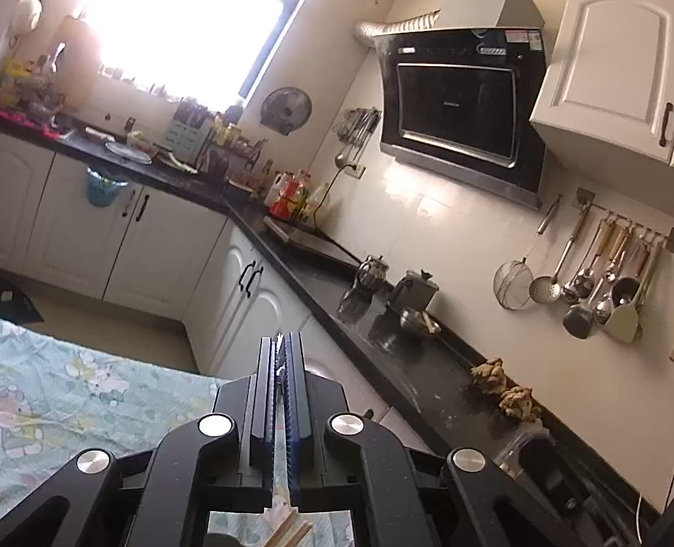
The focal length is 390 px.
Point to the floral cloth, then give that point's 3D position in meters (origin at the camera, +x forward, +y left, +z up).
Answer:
(9, 424), at (0.352, 0.425, -0.214)

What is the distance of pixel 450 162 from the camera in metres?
1.44

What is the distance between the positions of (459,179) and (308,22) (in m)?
1.42

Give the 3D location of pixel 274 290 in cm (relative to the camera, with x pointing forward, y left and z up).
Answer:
(125.5, 20.1, -5.5)

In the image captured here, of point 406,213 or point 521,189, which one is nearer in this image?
point 521,189

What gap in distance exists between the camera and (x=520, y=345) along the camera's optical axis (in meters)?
1.14

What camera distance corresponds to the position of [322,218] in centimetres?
210.7

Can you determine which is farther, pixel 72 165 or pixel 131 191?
pixel 131 191

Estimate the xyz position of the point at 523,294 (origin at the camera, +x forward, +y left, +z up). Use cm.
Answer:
(115.6, -60.9, -7.0)

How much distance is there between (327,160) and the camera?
7.366ft

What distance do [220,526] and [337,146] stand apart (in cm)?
209.0

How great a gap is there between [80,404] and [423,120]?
155.9 centimetres

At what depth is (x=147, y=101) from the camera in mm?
1749

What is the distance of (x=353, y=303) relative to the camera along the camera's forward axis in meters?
1.21

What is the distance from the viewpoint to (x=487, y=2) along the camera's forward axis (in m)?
1.13

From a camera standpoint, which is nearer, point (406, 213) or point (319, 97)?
point (406, 213)

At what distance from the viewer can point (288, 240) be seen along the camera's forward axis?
138.5 centimetres

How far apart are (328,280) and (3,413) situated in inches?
41.75
